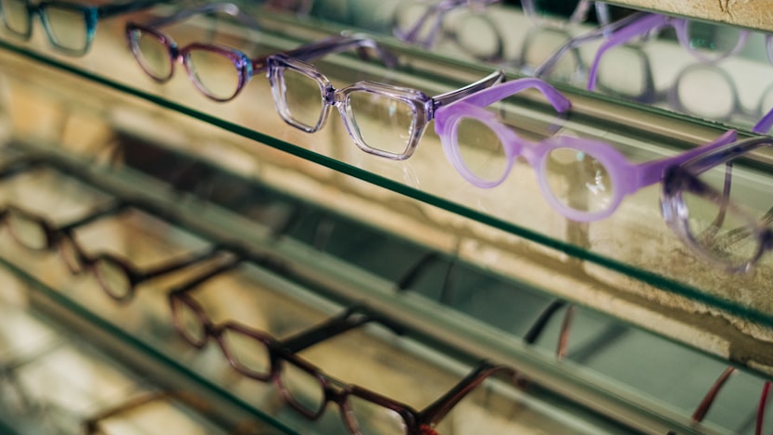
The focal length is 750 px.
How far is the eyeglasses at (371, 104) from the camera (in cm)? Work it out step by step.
Opposite edges: (266, 61), (503, 79)
Real size ~ 19.6 cm
Size in the image = sqrt((503 - 266)**2 + (79 - 61)**2) = 238 px
Distance from the camera = focal length * real size / size in the image = 750 * 19.6 / 238 = 61.8 cm
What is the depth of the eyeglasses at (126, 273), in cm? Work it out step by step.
Opposite edges: (60, 240), (222, 250)
Real size ~ 21.8 cm
Size in the image = sqrt((222 - 60)**2 + (250 - 240)**2) = 162 px
Distance from the camera = focal length * real size / size in the image = 750 * 21.8 / 162 = 100.9 cm
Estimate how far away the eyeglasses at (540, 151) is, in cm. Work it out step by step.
Opposite edges: (435, 114), (736, 138)
Real size ~ 22.5 cm
Size in the image = sqrt((736 - 435)**2 + (138 - 114)**2) = 302 px
Distance from the camera = focal length * real size / size in the image = 750 * 22.5 / 302 = 55.9 cm
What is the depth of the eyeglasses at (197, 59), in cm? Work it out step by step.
Opposite edges: (134, 59), (252, 60)
Real size ~ 11.4 cm
Size in the image = sqrt((252 - 134)**2 + (60 - 59)**2) = 118 px
Distance from the camera = focal length * real size / size in the image = 750 * 11.4 / 118 = 72.5 cm
